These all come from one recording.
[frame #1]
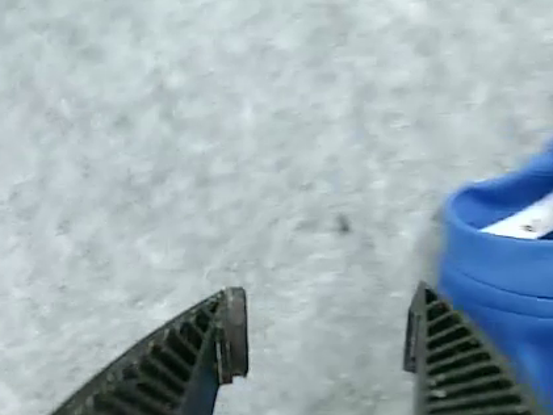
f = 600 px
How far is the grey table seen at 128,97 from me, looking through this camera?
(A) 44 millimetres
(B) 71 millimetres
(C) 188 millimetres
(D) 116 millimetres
(C) 188 millimetres
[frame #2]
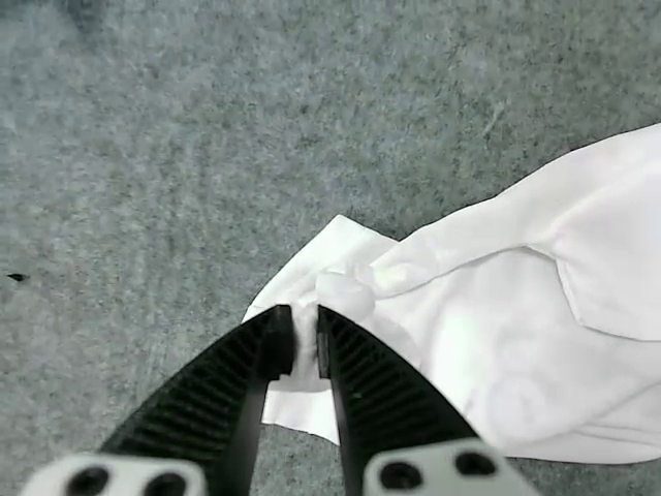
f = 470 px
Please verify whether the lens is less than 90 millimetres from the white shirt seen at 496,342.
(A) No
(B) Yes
(A) No
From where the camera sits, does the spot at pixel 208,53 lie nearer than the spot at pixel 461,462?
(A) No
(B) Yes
(A) No
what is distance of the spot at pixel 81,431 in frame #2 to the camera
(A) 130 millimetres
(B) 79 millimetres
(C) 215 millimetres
(C) 215 millimetres
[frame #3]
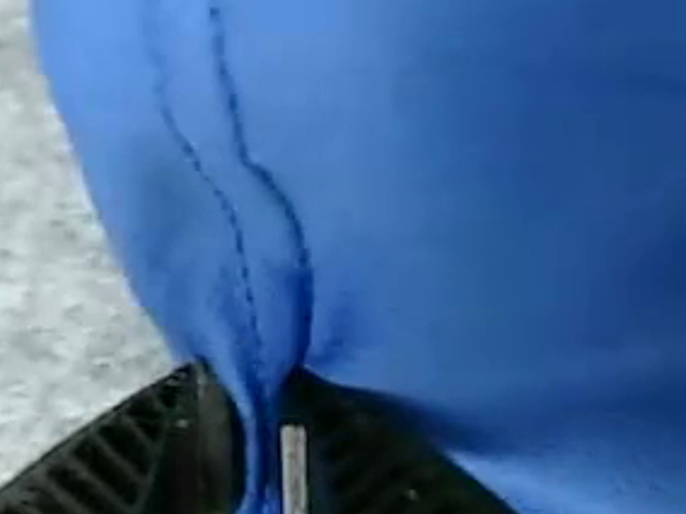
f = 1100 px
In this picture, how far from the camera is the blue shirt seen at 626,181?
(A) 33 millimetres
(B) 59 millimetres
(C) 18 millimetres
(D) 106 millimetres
(D) 106 millimetres
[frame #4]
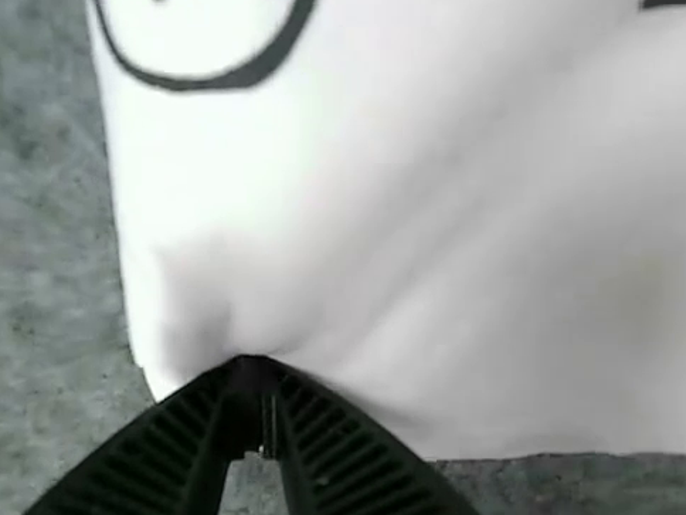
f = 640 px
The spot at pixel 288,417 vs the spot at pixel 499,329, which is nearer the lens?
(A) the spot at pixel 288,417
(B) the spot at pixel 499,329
(A) the spot at pixel 288,417
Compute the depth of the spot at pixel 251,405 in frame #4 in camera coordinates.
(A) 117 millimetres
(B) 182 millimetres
(A) 117 millimetres
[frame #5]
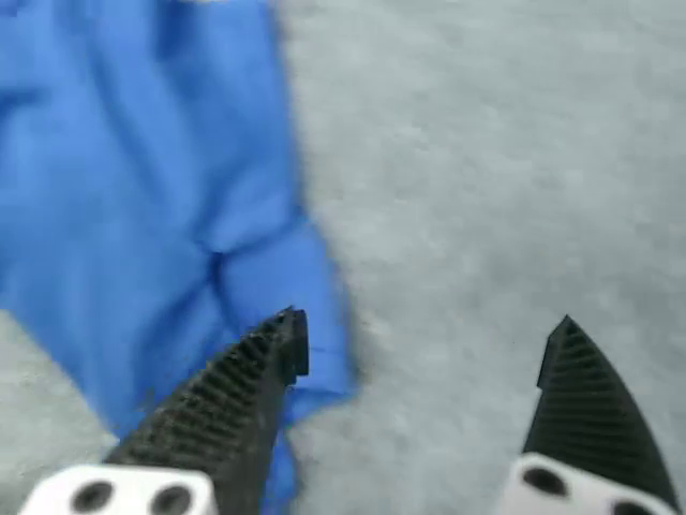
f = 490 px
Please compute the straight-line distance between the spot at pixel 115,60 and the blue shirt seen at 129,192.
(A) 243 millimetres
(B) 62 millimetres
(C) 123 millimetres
(B) 62 millimetres
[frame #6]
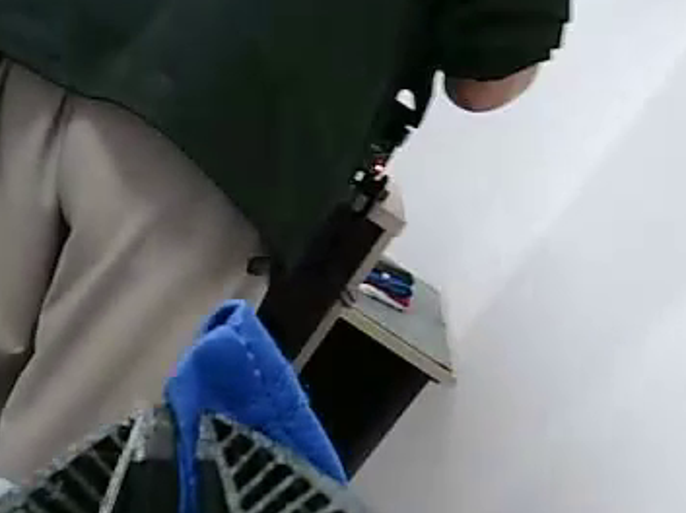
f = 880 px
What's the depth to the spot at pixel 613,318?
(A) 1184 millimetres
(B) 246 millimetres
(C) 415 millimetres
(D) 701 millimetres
(A) 1184 millimetres
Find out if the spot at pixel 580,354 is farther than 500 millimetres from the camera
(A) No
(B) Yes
(B) Yes
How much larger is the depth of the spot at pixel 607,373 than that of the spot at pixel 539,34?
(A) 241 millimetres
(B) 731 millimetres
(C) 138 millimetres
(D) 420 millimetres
(D) 420 millimetres
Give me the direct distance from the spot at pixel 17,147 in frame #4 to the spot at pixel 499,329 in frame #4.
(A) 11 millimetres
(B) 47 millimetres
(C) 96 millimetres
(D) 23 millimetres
(C) 96 millimetres
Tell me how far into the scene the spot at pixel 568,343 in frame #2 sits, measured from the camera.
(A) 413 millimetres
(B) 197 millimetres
(B) 197 millimetres
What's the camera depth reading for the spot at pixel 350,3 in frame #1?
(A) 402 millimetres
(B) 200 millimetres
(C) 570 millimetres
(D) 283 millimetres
(B) 200 millimetres
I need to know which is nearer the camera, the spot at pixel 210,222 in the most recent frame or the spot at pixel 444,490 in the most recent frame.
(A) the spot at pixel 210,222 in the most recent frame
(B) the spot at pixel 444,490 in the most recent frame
(A) the spot at pixel 210,222 in the most recent frame
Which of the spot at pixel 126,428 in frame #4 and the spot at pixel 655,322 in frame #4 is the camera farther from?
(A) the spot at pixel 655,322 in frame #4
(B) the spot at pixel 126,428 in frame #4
(A) the spot at pixel 655,322 in frame #4
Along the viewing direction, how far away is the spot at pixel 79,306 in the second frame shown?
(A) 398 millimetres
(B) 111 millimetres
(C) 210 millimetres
(C) 210 millimetres
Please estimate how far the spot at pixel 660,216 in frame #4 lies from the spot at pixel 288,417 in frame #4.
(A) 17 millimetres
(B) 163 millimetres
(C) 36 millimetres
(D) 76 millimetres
(D) 76 millimetres
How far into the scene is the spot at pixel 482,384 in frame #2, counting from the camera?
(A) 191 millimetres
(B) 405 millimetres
(A) 191 millimetres
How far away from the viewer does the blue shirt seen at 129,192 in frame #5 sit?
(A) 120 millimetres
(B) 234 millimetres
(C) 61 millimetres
(B) 234 millimetres
